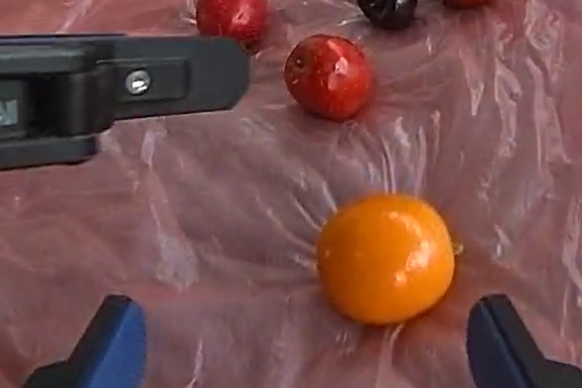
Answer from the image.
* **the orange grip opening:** 4.1 cm
